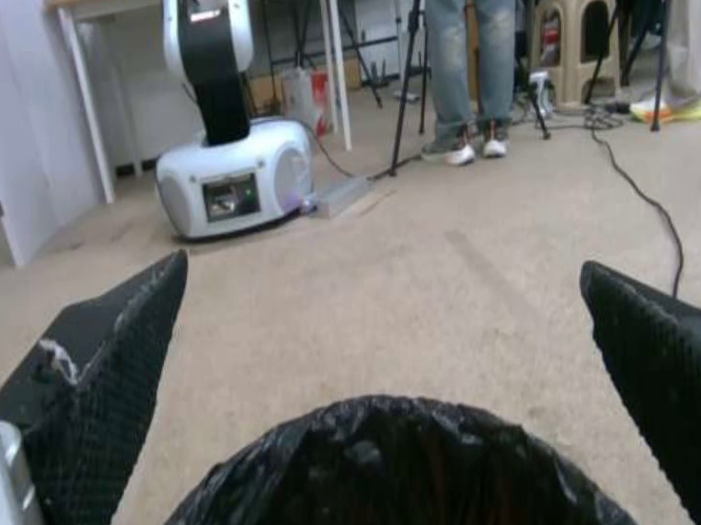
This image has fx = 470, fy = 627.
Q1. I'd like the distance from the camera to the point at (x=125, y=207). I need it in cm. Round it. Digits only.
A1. 186

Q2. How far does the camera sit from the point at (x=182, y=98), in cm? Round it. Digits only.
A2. 230

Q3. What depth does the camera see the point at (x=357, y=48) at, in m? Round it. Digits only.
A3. 3.36

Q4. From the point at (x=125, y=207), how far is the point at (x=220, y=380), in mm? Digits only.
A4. 1283

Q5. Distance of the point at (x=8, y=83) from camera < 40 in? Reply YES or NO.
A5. NO

